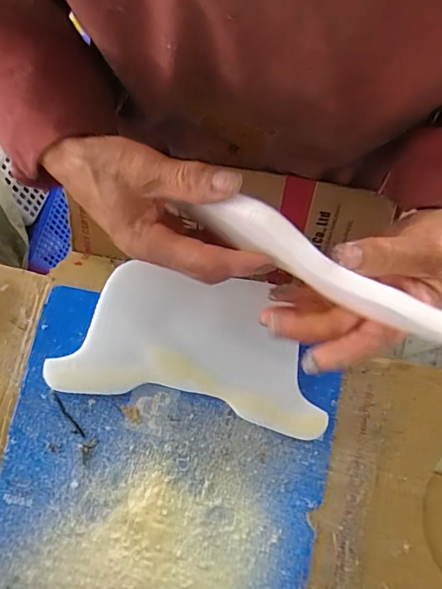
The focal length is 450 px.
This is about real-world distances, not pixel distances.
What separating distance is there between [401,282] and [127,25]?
0.24 m

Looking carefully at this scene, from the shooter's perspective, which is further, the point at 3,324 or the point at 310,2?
the point at 3,324

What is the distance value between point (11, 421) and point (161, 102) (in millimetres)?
324

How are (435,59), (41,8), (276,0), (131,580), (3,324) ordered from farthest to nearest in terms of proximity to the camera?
(3,324), (131,580), (41,8), (435,59), (276,0)

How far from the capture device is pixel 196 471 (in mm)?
416

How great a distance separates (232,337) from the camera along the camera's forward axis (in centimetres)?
42.9

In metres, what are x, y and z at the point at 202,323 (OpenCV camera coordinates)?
(-0.018, 0.028, 0.431)

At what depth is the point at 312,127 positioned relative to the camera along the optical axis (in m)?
0.34

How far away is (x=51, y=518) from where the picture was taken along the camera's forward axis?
0.41 metres

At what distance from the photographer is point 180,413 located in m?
0.43

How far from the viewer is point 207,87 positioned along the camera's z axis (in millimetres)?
320

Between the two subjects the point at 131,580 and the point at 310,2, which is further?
the point at 131,580

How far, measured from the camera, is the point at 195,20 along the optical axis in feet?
0.86

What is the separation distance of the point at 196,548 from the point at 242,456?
89 millimetres

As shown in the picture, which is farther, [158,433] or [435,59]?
[158,433]

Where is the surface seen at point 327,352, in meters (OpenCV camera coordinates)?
(0.062, 0.034, 0.260)

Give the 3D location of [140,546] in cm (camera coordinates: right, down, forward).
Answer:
(-7.2, 22.6, 39.9)

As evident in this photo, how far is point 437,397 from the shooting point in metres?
0.43

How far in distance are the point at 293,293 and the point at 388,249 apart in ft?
0.24

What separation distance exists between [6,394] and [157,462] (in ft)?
0.53

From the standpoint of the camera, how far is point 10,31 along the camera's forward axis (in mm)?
304

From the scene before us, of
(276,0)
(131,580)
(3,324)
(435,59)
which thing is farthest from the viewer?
(3,324)

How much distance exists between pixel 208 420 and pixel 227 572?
13.2 cm
